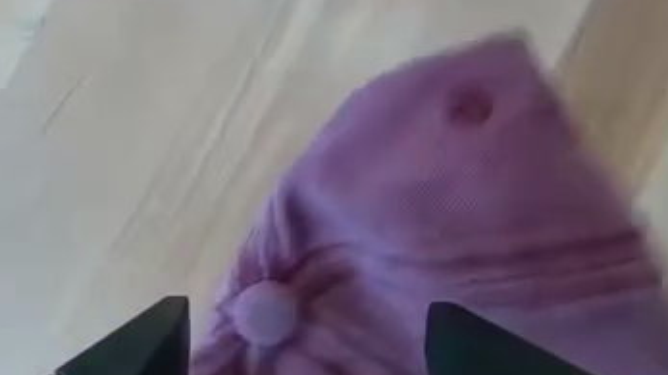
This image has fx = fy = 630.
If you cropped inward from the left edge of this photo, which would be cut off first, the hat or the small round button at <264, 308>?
The small round button.

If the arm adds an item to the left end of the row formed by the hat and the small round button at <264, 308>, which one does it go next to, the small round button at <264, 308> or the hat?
The small round button.

